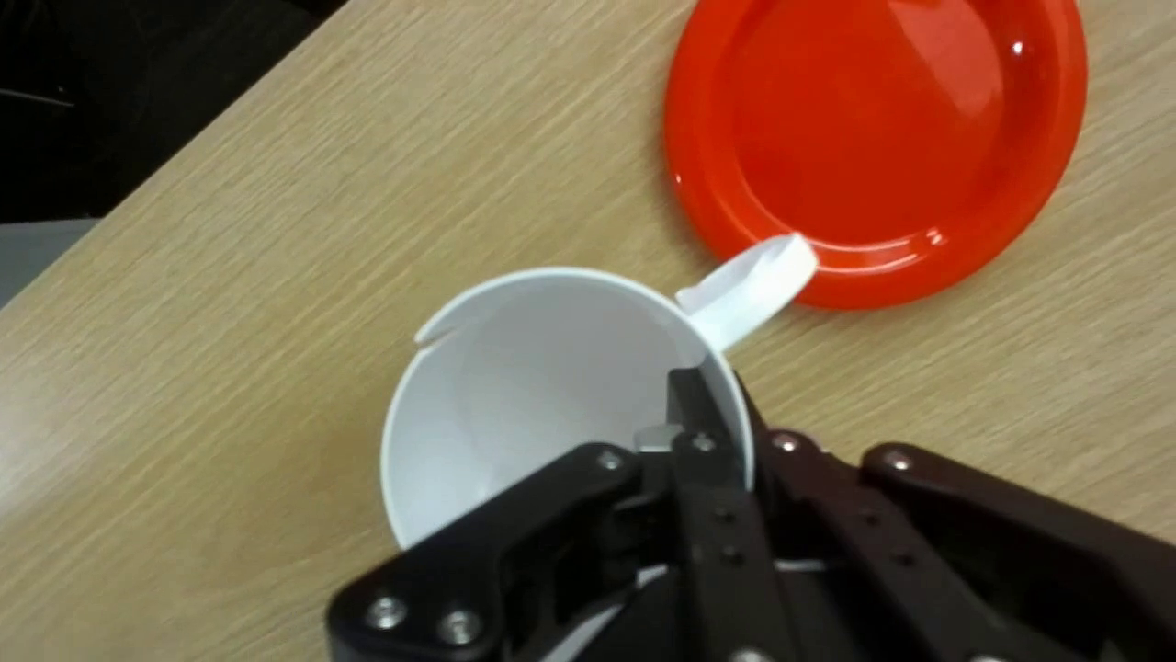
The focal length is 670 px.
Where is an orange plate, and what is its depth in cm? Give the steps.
Pixel: (876, 116)
Edges: (668, 154), (1069, 154)
Apparent size = 1069 − 668 = 401 px
Real size ≈ 13.3 cm
Distance = focal length × real size / apparent size = 670 × 13.3 / 401 = 22.2 cm
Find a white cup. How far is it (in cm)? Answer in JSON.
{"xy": [553, 346], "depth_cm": 18.9}
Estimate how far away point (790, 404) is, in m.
0.260
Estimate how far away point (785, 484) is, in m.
0.115
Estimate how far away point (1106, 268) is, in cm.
24.0
